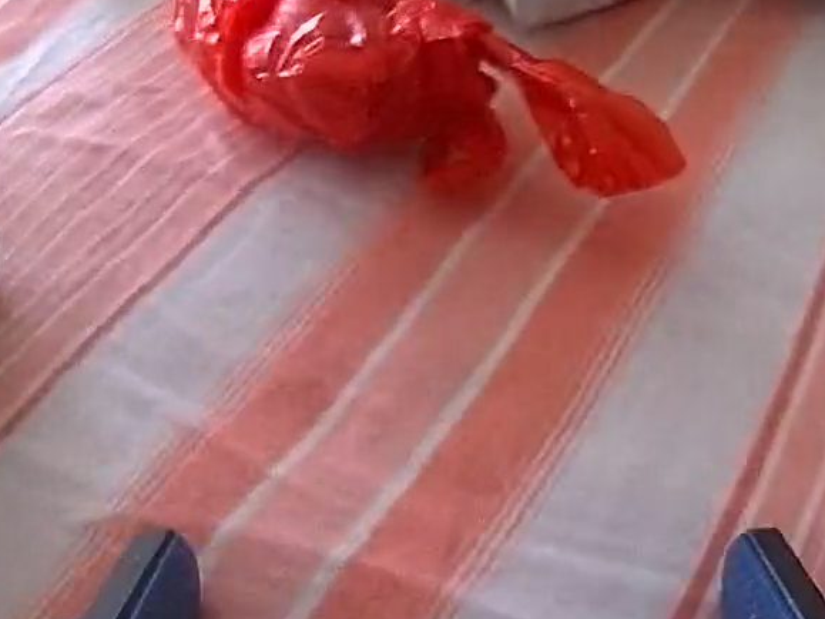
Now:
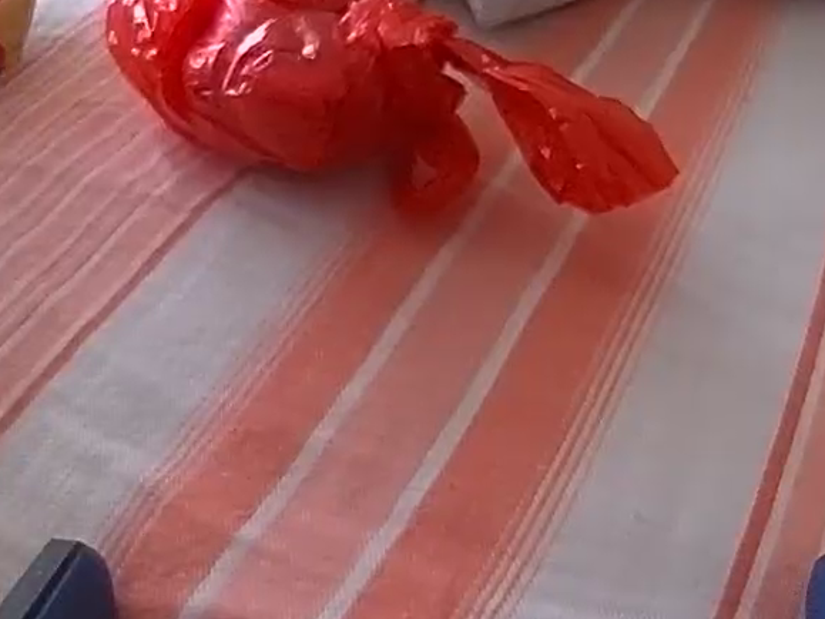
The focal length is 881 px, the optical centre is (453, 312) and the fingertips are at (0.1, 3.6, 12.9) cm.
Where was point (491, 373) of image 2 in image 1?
[507, 338]
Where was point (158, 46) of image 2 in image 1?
[220, 32]
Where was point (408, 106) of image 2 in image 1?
[443, 94]
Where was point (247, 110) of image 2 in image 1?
[297, 90]
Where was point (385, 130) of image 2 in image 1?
[421, 115]
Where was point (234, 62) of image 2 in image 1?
[288, 47]
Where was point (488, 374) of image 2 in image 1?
[504, 339]
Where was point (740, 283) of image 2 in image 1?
[745, 265]
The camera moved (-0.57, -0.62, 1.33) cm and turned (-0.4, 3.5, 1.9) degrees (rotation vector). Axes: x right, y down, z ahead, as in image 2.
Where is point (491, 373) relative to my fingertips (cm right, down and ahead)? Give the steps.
Match in image 1: (507, 338)
Lens distortion: small
Without the rotation = (507, 338) rotated by (0.4, -3.5, -1.9) degrees = (454, 331)
Parallax in y = 331 - 373 = -42 px
Pixels from centre = 331 - 312 = 19 px
Depth = (focal length × move down - pixels from centre × move ahead) / parallax = (881 × (-0.62) - 19 × 1.33) / (-42) = (-546.22 - 25.27) / (-42) = -571.49 / (-42) = 13.6 cm
Right of the camera = (x - centre x) × depth / focal length = (491 - 453) × 13.6 / 881 = 0.6 cm
Down from the camera = (y - centre y) × depth / focal length = (373 - 312) × 13.6 / 881 = 0.9 cm
Offset = (right, down, depth) - fingertips = (0.6, 0.9, 13.6) - (0.1, 3.6, 12.9) = (0.5, -2.7, 0.7) cm
Would the fingertips close on that exact spot? no
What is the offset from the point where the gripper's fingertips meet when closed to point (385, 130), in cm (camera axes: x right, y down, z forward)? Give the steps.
Match in image 1: (421, 115)
Lens distortion: small
Without the rotation = (421, 115) rotated by (0.4, -3.5, -1.9) degrees = (360, 110)
Parallax in x = 360 - 385 = -25 px
Pixels from centre = 360 - 453 = -93 px
Depth = (focal length × move right - pixels from centre × move ahead) / parallax = (881 × (-0.57) - (-93) × 1.33) / (-25) = (-502.17 - (-123.69)) / (-25) = -378.48 / (-25) = 15.1 cm
Right of the camera = (x - centre x) × depth / focal length = (385 - 453) × 15.1 / 881 = -1.2 cm
Down from the camera = (y - centre y) × depth / focal length = (130 - 312) × 15.1 / 881 = -3.1 cm
Offset = (right, down, depth) - fingertips = (-1.2, -3.1, 15.1) - (0.1, 3.6, 12.9) = (-1.3, -6.7, 2.2) cm
Would the fingertips close on that exact spot? no
